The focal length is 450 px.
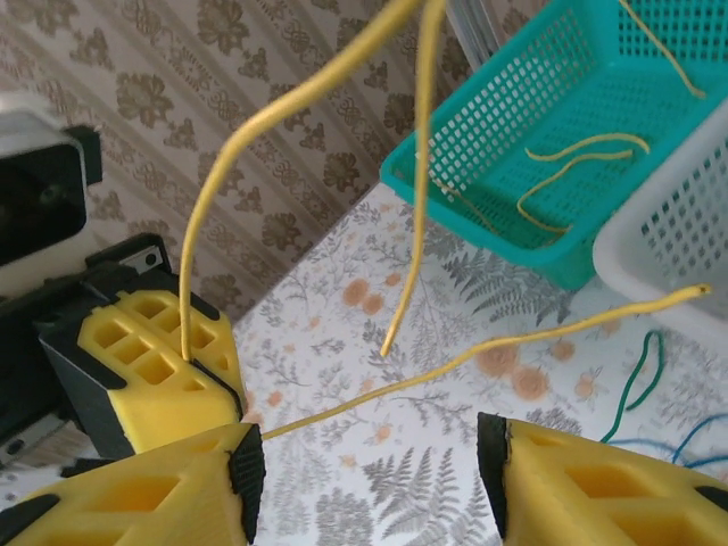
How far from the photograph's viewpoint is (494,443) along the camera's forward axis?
8.6 centimetres

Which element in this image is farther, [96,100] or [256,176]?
[256,176]

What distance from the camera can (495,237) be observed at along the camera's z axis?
344mm

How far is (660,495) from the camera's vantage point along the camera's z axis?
0.202 feet

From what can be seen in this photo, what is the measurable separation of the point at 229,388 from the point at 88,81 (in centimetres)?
54.9

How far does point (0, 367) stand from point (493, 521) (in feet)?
1.054

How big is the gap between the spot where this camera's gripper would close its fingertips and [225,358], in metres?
0.089

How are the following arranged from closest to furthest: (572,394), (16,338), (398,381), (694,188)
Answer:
(16,338) → (694,188) → (572,394) → (398,381)

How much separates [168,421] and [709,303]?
0.368 m

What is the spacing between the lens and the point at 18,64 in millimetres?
497

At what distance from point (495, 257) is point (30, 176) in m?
0.413

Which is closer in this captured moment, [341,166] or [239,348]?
[239,348]

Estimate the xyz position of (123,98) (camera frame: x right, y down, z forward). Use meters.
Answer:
(-0.309, -0.220, 0.556)

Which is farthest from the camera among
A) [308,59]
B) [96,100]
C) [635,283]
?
[308,59]

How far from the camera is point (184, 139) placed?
609 mm

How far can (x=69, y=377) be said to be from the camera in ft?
0.494

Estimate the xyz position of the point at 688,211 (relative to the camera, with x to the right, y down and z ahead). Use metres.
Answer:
(0.225, -0.043, 0.307)

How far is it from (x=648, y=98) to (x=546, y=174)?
0.133m

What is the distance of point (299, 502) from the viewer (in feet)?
1.414

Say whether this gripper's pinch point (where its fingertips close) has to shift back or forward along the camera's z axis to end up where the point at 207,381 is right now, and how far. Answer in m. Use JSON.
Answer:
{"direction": "forward", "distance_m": 0.060}

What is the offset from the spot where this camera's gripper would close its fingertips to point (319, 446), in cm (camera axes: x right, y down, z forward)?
(-5.1, 14.4, 36.4)

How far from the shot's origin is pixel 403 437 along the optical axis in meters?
0.410

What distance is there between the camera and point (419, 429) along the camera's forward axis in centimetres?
40.6

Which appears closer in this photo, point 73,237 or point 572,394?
point 73,237

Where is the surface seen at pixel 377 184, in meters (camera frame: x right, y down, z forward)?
(0.015, -0.138, 0.700)

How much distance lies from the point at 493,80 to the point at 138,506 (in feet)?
1.764

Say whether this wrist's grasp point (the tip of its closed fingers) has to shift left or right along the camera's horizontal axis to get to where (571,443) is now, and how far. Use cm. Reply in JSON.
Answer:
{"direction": "right", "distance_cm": 3.4}
